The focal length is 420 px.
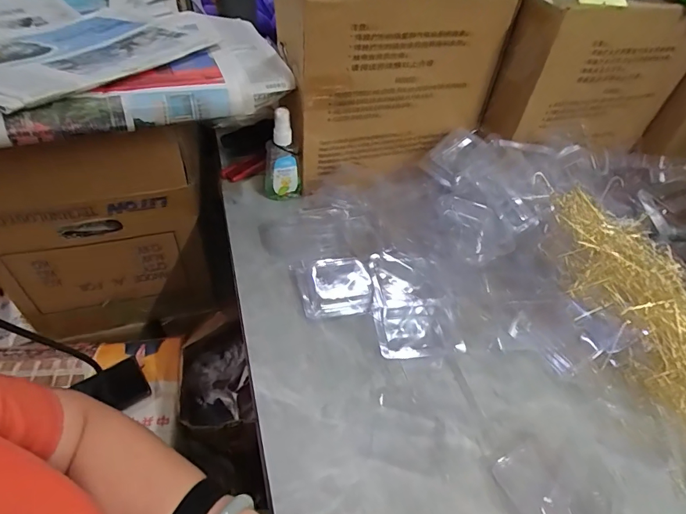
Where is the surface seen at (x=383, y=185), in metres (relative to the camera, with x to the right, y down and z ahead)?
(0.060, -0.107, 0.634)

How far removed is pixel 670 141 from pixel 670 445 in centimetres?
47.9

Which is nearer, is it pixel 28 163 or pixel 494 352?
pixel 494 352

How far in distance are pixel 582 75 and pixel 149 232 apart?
67.4 centimetres

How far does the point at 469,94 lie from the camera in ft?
1.996

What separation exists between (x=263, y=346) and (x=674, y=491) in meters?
0.418

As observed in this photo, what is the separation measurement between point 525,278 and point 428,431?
0.215 m

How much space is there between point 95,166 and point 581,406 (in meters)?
0.661

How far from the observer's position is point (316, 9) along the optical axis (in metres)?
0.457

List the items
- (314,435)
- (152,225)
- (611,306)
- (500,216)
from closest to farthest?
(314,435)
(611,306)
(500,216)
(152,225)

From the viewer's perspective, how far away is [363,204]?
57.9 centimetres

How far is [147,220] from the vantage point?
66.6 cm

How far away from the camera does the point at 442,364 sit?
462 millimetres

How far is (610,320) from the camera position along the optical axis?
45.4 cm

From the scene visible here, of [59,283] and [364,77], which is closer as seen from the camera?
[364,77]

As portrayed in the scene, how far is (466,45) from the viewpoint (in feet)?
1.807

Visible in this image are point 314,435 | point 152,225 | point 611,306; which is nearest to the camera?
point 314,435

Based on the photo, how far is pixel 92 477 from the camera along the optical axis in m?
0.305

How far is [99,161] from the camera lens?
57.1 centimetres

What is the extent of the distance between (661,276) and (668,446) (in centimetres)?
16.9

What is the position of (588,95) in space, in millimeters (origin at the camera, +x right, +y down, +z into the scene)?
(345, -227, 597)

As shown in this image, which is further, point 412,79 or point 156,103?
point 412,79

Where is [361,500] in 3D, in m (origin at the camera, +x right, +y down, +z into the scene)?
(0.016, 0.210, 0.367)
